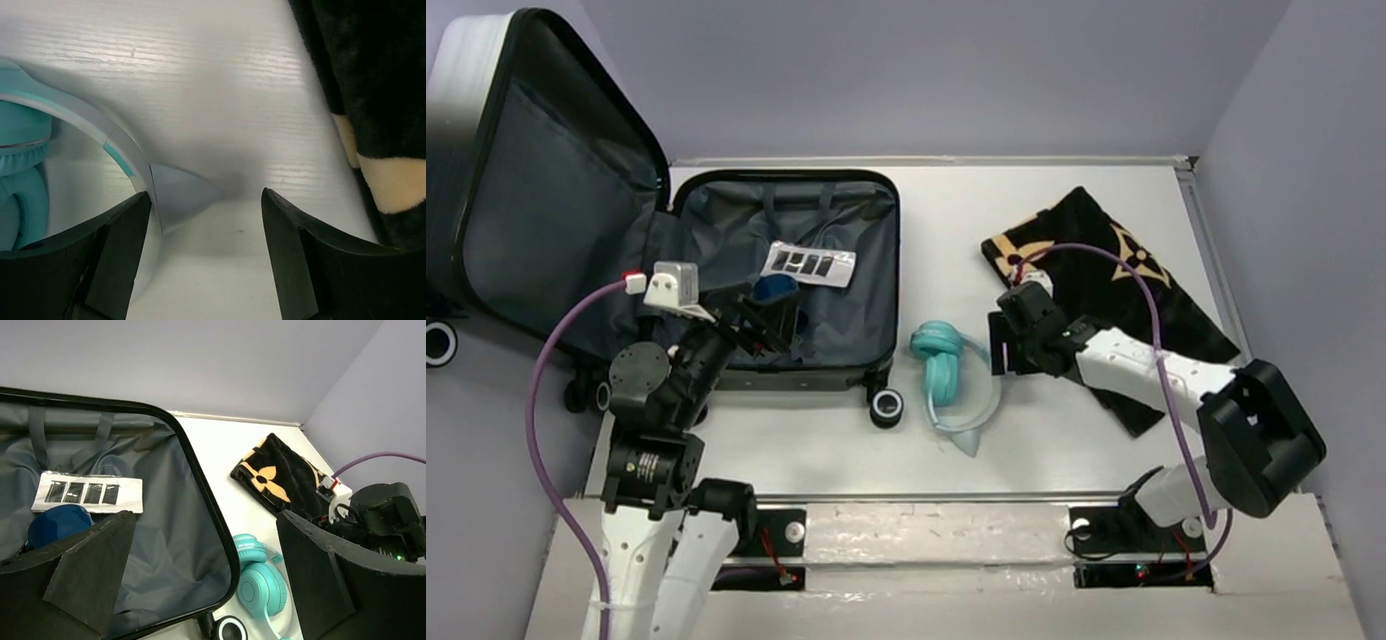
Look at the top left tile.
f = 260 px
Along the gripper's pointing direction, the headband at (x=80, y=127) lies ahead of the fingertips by 18 mm.
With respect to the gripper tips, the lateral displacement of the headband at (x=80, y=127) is 63 mm to the left.
